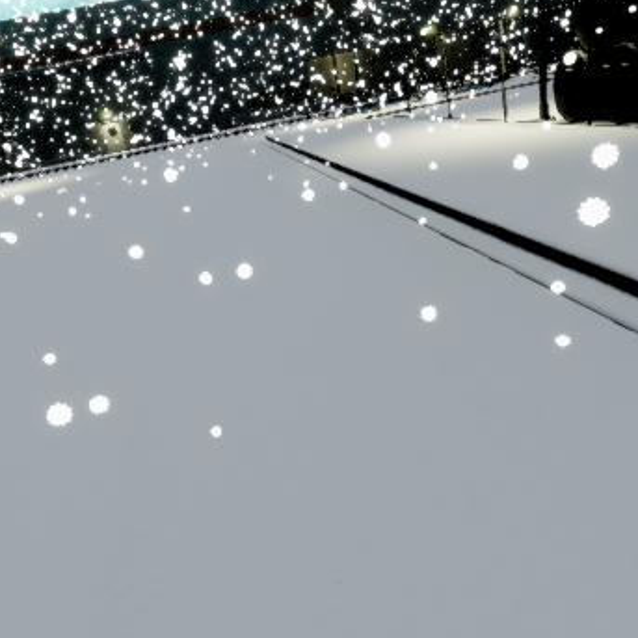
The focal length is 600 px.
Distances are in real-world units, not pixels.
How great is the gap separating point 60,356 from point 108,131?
161 feet

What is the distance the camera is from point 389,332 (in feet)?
20.3

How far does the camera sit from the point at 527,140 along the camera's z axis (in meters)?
15.0

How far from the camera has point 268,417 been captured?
16.3ft

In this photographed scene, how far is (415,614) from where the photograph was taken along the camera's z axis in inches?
114

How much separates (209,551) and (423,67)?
5143 cm

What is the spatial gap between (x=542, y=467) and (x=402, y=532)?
3.36 feet

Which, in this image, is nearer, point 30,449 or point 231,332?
point 30,449

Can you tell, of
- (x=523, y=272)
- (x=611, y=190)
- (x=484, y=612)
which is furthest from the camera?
(x=611, y=190)

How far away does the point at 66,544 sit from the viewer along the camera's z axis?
3885mm

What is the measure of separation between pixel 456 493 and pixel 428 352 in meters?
2.05

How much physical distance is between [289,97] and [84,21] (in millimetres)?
17248

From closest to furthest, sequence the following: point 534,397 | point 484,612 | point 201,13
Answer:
point 484,612 → point 534,397 → point 201,13

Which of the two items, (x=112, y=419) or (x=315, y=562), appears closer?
(x=315, y=562)

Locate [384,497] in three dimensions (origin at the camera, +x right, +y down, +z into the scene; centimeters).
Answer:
(41, 115, 376)

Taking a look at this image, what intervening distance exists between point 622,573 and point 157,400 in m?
4.12

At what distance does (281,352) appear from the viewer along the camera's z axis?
6.21m

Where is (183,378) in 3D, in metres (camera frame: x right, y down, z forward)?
(-1.38, 0.61, 6.02)

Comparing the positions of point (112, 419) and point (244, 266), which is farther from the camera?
point (112, 419)

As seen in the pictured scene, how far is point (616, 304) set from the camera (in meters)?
5.65

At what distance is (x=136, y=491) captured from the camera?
14.1ft

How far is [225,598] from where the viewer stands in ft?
10.5

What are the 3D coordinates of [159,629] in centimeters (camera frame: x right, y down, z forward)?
(-85, 165, 307)
